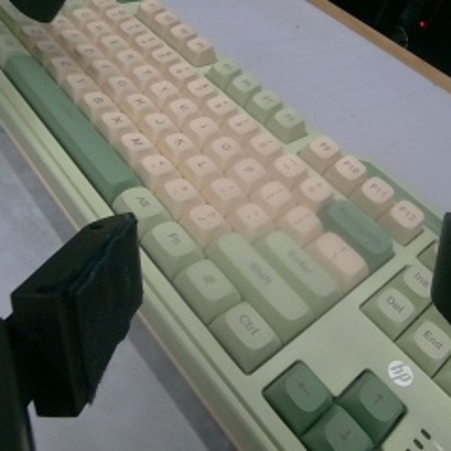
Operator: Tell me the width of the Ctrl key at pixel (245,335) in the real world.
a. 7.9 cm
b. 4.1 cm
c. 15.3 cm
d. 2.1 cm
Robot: d.
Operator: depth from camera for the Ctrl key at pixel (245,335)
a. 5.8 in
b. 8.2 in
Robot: a.
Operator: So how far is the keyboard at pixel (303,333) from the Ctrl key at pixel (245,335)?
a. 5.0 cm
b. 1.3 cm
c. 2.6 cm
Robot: c.
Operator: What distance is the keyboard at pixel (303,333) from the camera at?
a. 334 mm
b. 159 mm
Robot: b.
